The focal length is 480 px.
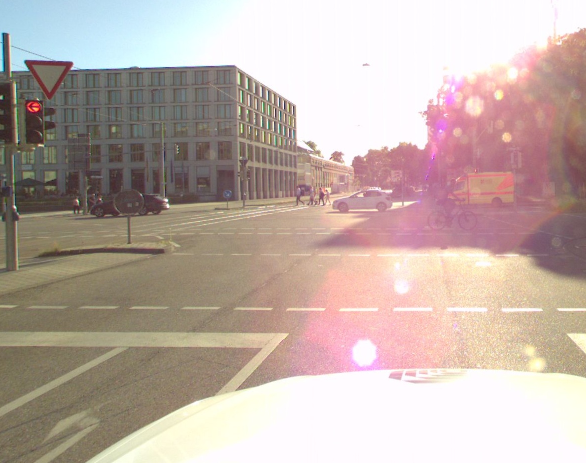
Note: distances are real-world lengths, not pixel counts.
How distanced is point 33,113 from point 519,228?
14.2 metres

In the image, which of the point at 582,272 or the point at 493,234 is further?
the point at 493,234

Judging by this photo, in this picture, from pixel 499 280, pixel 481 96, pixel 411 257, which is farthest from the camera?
pixel 481 96

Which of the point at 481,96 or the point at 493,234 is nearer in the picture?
the point at 493,234

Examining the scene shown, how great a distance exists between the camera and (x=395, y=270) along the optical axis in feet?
30.1

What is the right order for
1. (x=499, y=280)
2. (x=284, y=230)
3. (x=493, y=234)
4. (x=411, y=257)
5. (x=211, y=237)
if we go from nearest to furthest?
(x=499, y=280) < (x=411, y=257) < (x=493, y=234) < (x=211, y=237) < (x=284, y=230)

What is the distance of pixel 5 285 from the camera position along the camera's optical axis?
9474 millimetres

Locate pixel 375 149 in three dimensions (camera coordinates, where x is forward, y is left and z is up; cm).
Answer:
(7807, -1367, 1307)

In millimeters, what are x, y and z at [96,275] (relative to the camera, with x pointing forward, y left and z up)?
(10085, 3328, -732)

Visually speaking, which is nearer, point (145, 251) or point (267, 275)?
point (267, 275)

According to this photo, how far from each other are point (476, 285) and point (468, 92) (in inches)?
1857

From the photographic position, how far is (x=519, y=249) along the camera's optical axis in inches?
441

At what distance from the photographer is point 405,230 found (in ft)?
56.2

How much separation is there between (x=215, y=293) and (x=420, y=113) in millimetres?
46318

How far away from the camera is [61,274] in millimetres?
10282

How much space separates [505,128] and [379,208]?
55.2ft

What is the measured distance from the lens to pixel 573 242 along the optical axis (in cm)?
1190

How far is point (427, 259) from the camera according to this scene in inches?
408

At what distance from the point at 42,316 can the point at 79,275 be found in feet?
9.99

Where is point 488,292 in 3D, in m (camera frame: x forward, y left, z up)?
(6.86, -2.92, -0.93)

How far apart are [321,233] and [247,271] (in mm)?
7301

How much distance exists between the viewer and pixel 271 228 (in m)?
19.2

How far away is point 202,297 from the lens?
7.72 m
